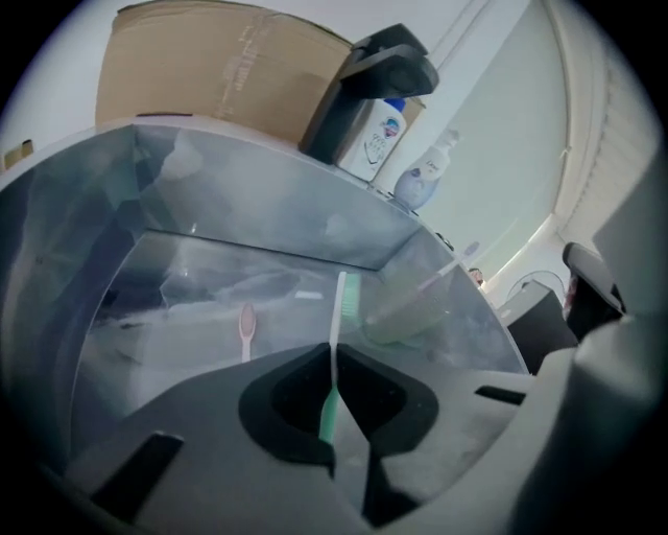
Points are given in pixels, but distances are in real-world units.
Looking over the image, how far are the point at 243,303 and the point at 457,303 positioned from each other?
10.86 inches

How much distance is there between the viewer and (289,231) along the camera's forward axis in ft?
0.663

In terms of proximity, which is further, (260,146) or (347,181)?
(347,181)

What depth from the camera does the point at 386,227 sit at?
0.236m

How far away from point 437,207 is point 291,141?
0.851 metres

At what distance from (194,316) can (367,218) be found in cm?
23.4

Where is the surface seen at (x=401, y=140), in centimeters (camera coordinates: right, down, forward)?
(14.1, -26.0, 25.5)

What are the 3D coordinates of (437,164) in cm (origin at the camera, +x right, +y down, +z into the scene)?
(17.9, -17.5, 21.0)

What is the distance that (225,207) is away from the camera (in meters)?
0.152

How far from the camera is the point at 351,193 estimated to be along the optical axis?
0.181 metres

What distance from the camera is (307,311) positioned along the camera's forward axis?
0.183m

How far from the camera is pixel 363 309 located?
0.233 metres

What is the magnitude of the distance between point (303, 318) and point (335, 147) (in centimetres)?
21.3

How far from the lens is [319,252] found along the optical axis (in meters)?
0.246

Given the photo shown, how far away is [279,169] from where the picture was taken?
140mm

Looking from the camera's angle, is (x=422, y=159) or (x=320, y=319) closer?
(x=320, y=319)

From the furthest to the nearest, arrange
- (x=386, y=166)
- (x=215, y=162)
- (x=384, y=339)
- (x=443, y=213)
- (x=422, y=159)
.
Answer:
(x=443, y=213), (x=386, y=166), (x=422, y=159), (x=384, y=339), (x=215, y=162)

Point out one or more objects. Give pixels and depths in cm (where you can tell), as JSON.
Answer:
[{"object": "white toothbrush", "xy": [456, 264]}, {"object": "steel sink", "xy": [262, 225], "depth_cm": 18.4}, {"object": "translucent green cup", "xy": [409, 310]}, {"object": "pink toothbrush", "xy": [247, 331], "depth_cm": 13.1}]
